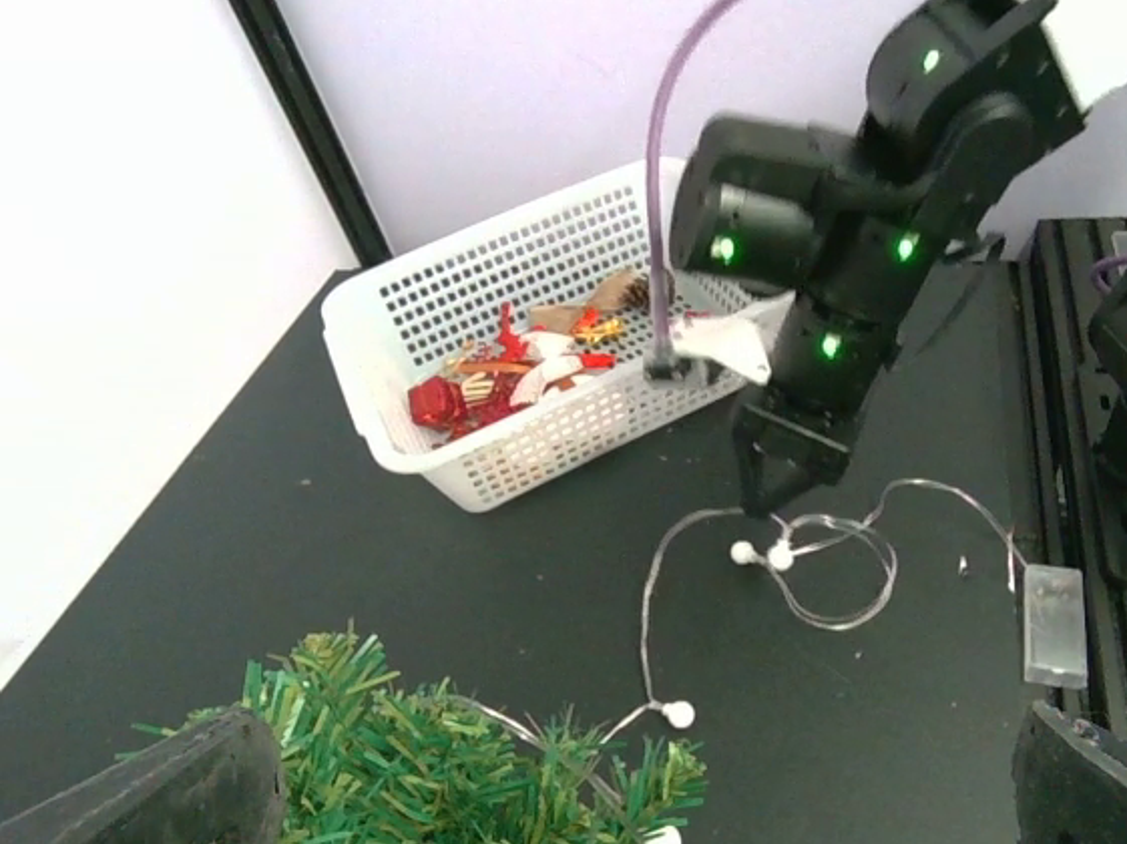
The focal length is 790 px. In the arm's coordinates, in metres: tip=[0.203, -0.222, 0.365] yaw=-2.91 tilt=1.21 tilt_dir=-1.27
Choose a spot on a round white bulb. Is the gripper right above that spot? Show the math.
Round white bulb: at (680, 714)
Where the gripper would land: below the picture
Offset right in the picture ≈ -0.048 m
Offset up in the picture ≈ 0.185 m
Picture right, in the arm's axes = (cos(yaw), sin(yaw)) = (cos(-2.91), sin(-2.91)) = (-0.973, -0.230)
Picture up, in the arm's axes = (-sin(yaw), cos(yaw)) = (0.230, -0.973)
Move = offset right × picture right + offset up × picture up = -0.048 × (-0.973, -0.230) + 0.185 × (0.230, -0.973) = (0.089, -0.169) m
Goal = tip + move = (0.203, -0.222) + (0.089, -0.169) = (0.292, -0.391) m
Length of the move = √(0.089² + (-0.169)²) = 0.191 m
Lined up (within 0.02 m)? 0.191 ≥ 0.02, so no
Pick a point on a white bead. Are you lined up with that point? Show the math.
White bead: at (663, 840)
Where the gripper would land: below the picture
Offset right in the picture ≈ -0.039 m
Offset up in the picture ≈ 0.073 m
Picture right, in the arm's axes = (cos(yaw), sin(yaw)) = (cos(-2.91), sin(-2.91)) = (-0.973, -0.230)
Picture up, in the arm's axes = (-sin(yaw), cos(yaw)) = (0.230, -0.973)
Move = offset right × picture right + offset up × picture up = -0.039 × (-0.973, -0.230) + 0.073 × (0.230, -0.973) = (0.055, -0.062) m
Goal = tip + move = (0.203, -0.222) + (0.055, -0.062) = (0.258, -0.284) m
Length of the move = √(0.055² + (-0.062)²) = 0.083 m
Lined up (within 0.02 m)? 0.083 ≥ 0.02, so no
